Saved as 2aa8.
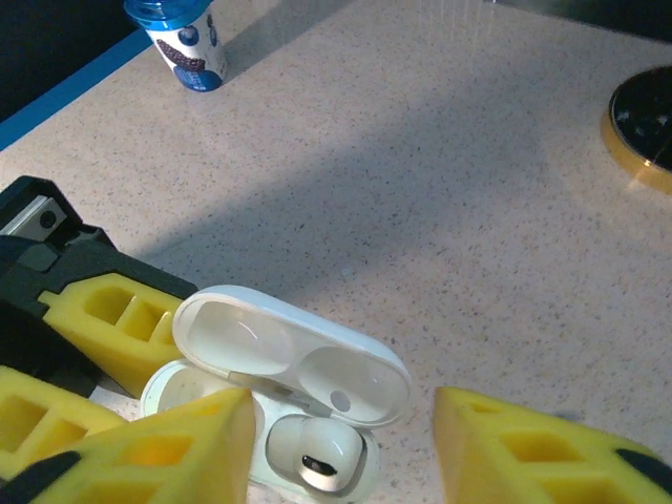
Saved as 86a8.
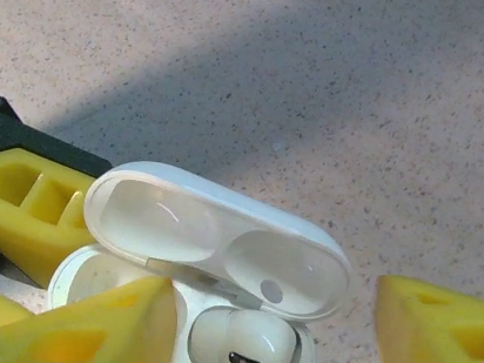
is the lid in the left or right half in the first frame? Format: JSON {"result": "left"}
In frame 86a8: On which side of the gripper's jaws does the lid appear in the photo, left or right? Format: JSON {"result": "left"}
